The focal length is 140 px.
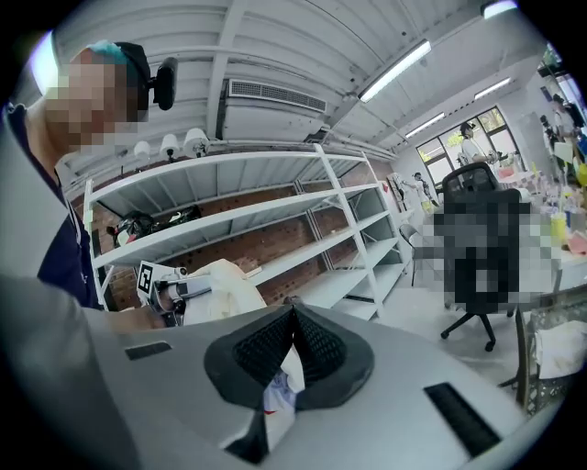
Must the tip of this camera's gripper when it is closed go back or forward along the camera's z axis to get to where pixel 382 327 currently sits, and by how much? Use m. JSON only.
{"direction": "back", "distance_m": 0.042}

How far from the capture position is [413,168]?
3644 millimetres

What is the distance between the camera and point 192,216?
2.315 feet

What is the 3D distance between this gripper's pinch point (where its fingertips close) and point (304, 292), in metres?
1.346

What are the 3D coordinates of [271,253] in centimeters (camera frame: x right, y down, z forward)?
(-26.3, 20.6, 152.6)

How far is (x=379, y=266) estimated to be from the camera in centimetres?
205.1

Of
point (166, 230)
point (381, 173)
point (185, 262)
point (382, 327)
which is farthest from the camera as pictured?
point (381, 173)

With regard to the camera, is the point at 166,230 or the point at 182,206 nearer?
the point at 166,230

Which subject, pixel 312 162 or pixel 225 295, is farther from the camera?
pixel 312 162

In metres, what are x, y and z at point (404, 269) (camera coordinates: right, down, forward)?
(1.697, 0.528, 1.792)

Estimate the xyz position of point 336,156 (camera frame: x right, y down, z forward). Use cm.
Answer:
(47.8, -90.8, 143.4)

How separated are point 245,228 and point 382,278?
1.852 m

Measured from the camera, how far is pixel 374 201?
2.004m

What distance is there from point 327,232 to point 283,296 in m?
1.069

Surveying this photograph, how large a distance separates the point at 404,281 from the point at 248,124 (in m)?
2.871

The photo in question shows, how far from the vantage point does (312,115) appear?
155.7cm

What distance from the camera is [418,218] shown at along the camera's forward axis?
3347 mm

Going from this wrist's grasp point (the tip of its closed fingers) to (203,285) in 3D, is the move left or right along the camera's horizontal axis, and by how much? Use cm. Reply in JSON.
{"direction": "left", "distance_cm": 14.4}

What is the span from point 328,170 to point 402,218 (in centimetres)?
218.1

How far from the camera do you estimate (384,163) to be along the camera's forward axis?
159.88 inches

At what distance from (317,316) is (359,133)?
12.932 ft

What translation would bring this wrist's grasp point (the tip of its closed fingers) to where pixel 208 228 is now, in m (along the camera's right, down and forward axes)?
(-0.600, -0.105, 0.782)

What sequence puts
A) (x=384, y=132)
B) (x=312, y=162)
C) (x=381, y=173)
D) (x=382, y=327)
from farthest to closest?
(x=381, y=173) → (x=384, y=132) → (x=312, y=162) → (x=382, y=327)

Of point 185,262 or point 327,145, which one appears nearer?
point 185,262

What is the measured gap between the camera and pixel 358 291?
1639 mm

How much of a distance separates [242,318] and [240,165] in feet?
3.876

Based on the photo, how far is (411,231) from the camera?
1.554 m
